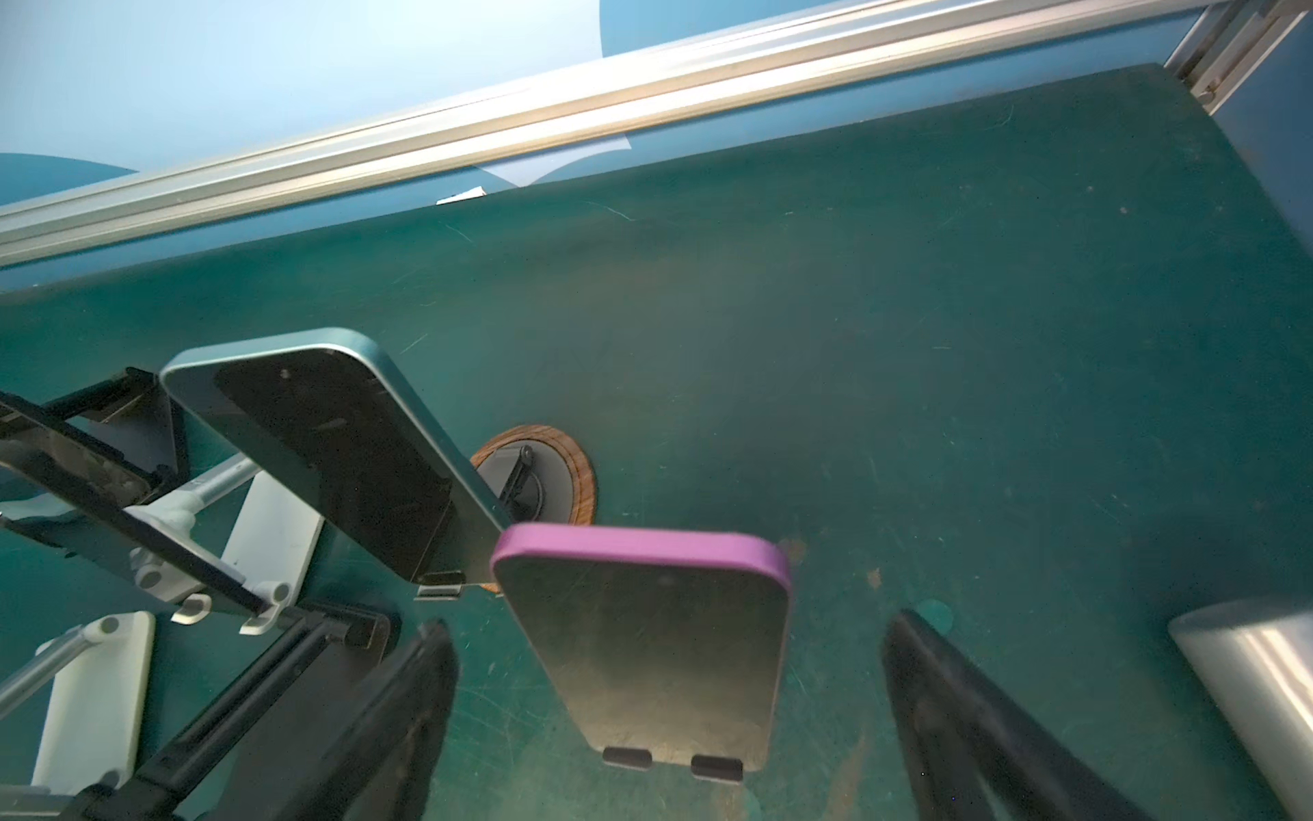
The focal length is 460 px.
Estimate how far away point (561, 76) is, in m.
0.30
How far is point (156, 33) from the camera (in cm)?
31.0
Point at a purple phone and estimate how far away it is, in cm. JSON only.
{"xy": [650, 614], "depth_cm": 11.2}
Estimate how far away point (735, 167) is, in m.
0.36
